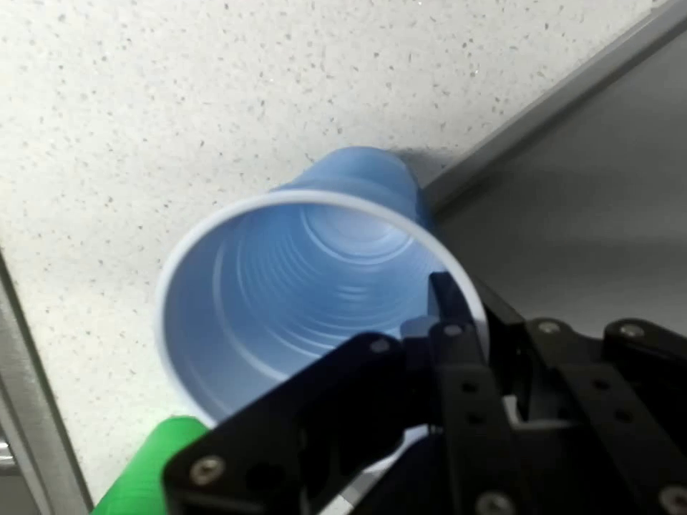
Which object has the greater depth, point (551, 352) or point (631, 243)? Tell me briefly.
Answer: Point (631, 243) is deeper.
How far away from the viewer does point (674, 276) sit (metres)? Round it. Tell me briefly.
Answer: Roughly 0.29 m from the viewpoint.
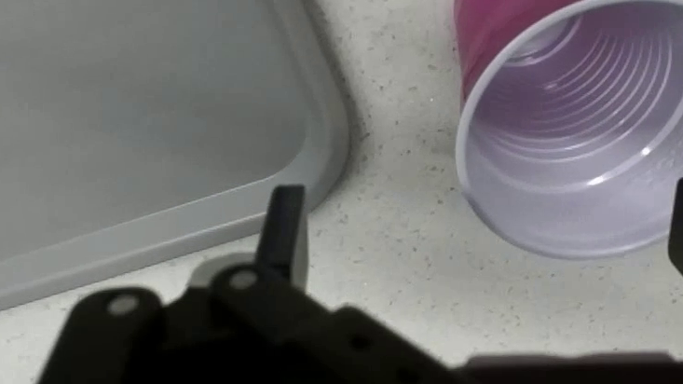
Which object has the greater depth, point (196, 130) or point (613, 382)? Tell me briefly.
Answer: Point (196, 130) is deeper.
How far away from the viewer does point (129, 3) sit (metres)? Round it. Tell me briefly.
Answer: Roughly 0.29 m from the viewpoint.
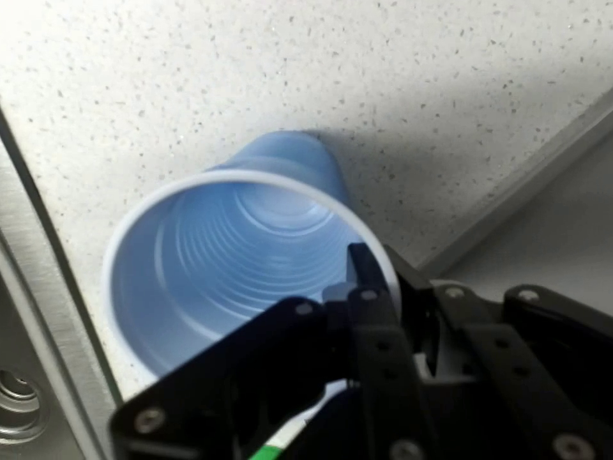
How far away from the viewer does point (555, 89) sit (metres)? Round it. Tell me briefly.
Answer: Roughly 0.25 m from the viewpoint.
